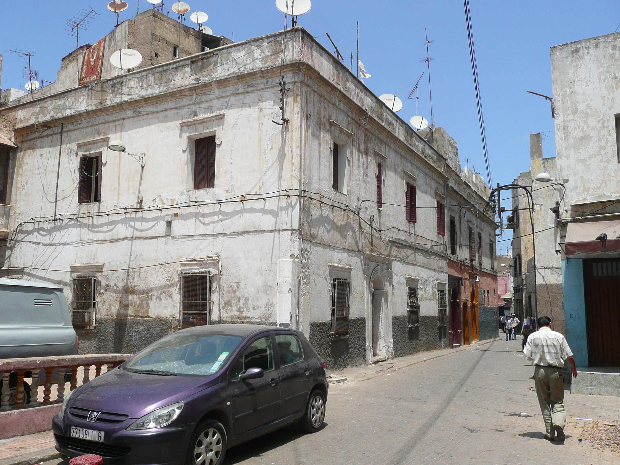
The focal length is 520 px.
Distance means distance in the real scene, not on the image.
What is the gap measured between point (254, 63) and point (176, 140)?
2.92 m

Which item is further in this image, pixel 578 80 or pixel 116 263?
pixel 116 263

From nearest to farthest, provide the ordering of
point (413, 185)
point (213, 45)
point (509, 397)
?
point (509, 397) → point (413, 185) → point (213, 45)

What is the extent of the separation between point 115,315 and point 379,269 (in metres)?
7.78

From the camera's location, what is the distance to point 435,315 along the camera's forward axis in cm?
2077

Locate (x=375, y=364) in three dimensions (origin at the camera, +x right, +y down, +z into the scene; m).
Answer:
(1.90, 3.87, 15.13)

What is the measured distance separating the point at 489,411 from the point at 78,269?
38.6 ft

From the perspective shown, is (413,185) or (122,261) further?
(413,185)

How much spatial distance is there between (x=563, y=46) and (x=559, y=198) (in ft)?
11.7

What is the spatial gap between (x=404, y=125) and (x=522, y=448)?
44.6 feet

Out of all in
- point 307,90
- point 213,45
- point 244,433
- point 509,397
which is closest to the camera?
point 244,433

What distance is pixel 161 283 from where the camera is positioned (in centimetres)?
1344

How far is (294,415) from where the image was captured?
261 inches

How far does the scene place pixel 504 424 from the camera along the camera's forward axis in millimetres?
7864

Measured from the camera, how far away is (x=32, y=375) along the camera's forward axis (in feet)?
21.1

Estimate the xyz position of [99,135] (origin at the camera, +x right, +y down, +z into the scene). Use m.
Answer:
(-6.26, -2.90, 15.33)

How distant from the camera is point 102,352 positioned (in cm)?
1452

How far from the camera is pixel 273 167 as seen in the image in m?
12.3

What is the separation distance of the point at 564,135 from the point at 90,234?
505 inches

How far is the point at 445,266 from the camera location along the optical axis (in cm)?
2214

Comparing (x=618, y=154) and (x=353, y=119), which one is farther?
(x=353, y=119)

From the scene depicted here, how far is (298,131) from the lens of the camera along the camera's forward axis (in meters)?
12.1

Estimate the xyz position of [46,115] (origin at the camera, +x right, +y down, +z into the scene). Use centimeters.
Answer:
(-835, -371, 1636)
